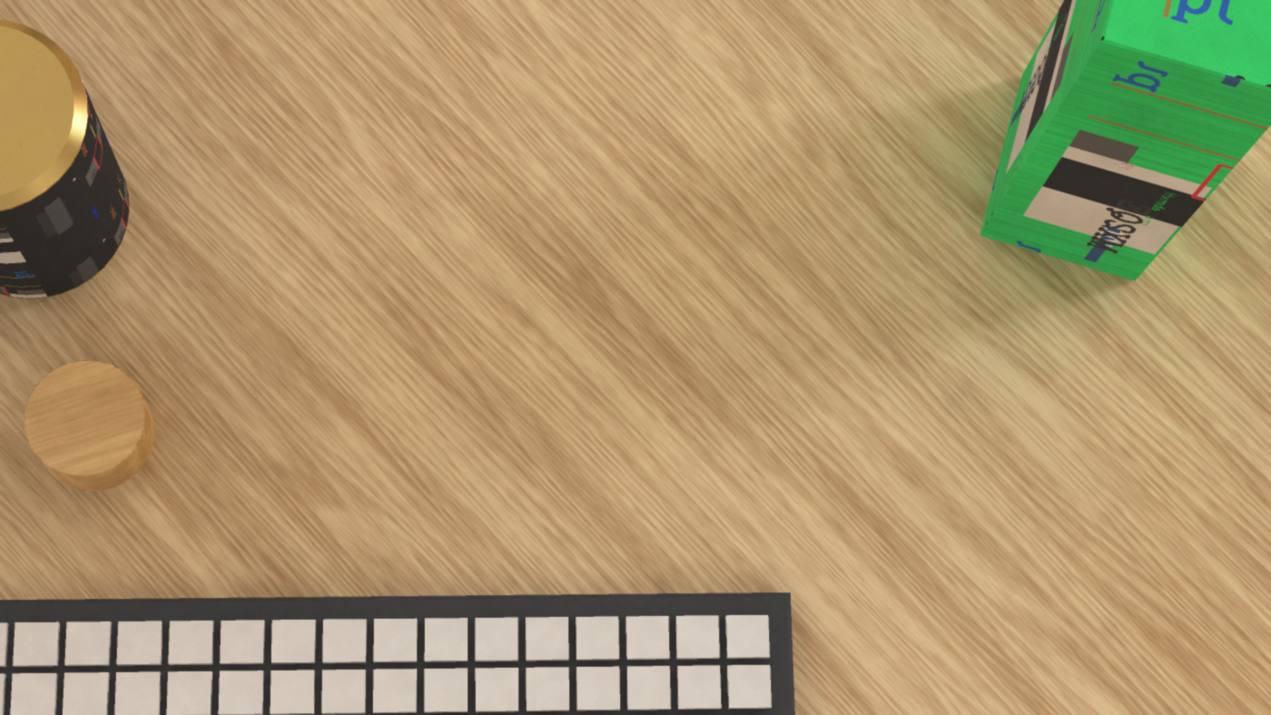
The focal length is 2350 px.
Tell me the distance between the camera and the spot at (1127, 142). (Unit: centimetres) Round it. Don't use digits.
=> eighty-three centimetres
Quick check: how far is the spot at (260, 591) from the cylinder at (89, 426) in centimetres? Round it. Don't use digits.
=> nine centimetres
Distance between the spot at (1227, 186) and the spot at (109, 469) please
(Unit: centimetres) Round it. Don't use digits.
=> forty-six centimetres
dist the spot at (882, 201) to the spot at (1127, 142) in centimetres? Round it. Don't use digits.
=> fifteen centimetres
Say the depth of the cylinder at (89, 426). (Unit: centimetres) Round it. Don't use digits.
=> eighty-nine centimetres
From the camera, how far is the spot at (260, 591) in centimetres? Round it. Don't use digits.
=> ninety centimetres
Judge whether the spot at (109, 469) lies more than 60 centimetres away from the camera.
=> yes
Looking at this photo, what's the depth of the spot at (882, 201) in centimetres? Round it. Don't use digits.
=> ninety-six centimetres
